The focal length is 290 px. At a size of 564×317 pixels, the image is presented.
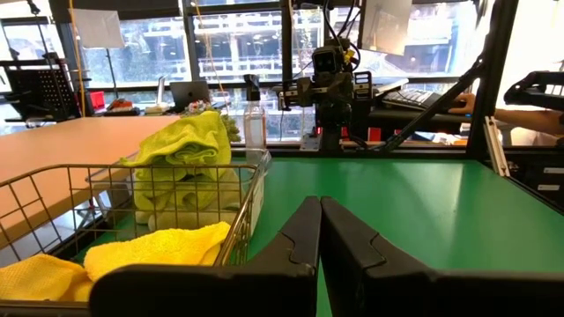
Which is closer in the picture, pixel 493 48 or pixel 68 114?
pixel 493 48

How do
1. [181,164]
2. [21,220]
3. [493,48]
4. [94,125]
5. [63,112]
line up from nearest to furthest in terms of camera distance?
[181,164], [21,220], [493,48], [94,125], [63,112]

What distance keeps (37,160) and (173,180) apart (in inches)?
26.23

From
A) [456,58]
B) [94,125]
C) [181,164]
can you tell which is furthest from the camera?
[456,58]

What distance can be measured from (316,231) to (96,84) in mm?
4188

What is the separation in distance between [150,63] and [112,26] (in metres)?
0.526

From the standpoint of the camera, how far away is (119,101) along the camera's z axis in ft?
7.996

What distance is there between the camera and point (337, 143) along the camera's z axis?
2.463ft

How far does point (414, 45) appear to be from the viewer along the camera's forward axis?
3214 mm

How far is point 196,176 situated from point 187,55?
3.352 meters

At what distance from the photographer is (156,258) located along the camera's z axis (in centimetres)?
26.3

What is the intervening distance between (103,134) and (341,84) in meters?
0.936

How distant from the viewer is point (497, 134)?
0.652 meters

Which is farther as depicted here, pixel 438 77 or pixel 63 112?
pixel 438 77

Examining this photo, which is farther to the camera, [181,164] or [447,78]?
[447,78]

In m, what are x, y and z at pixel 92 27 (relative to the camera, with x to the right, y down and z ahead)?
(-2.110, -1.467, 3.094)

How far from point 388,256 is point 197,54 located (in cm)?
366.1

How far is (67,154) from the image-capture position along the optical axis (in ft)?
2.696

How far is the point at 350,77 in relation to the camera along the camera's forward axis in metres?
0.547

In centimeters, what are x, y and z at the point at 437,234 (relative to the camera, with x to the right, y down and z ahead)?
(22.2, 10.6, 41.1)

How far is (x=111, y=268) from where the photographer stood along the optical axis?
0.874ft

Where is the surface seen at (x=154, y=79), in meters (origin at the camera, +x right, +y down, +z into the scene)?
(-1.561, -0.982, 3.411)

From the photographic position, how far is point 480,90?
65.8 cm
